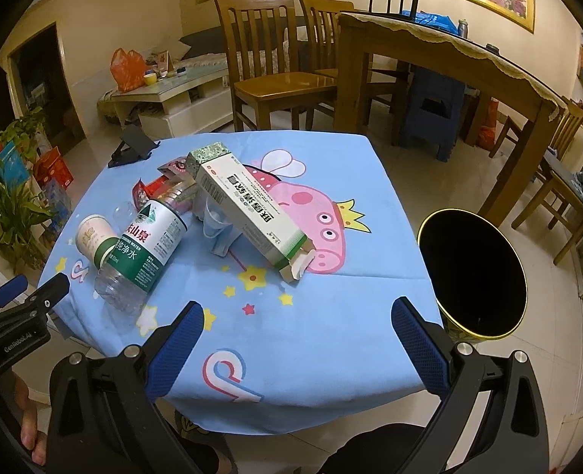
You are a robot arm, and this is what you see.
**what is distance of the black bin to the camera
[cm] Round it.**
37 centimetres

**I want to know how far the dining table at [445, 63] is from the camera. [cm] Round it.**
44 centimetres

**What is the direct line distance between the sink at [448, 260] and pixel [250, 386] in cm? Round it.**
There isn't a sink in this view.

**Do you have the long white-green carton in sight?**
Yes

